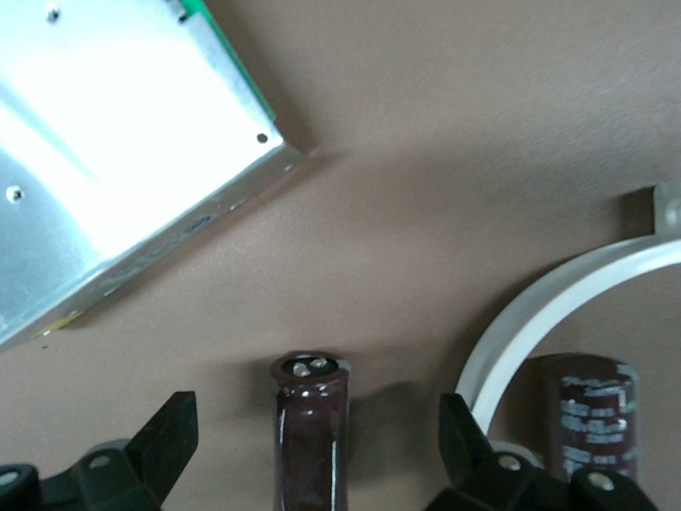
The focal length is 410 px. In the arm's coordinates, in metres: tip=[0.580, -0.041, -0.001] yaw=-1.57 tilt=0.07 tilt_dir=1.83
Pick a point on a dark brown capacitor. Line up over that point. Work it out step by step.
Dark brown capacitor: at (311, 437)
Going straight down, the gripper lands at: (318, 415)
Error right in the picture ≈ 0.000 m
Error up in the picture ≈ 0.001 m
Picture right, in the arm's axes = (cos(yaw), sin(yaw)) = (cos(-1.57), sin(-1.57)) = (0.001, -1.000)
Picture up, in the arm's axes = (-sin(yaw), cos(yaw)) = (1.000, 0.001)
Move = error right × picture right + error up × picture up = 0.000 × (0.001, -1.000) + 0.001 × (1.000, 0.001) = (0.001, 0.000) m
Goal = tip + move = (0.580, -0.041) + (0.001, 0.000) = (0.581, -0.041) m
Distance to move = √(0.001² + 0.000²) = 0.001 m
Already lined up (within 0.02 m)? 0.001 < 0.02, so yes
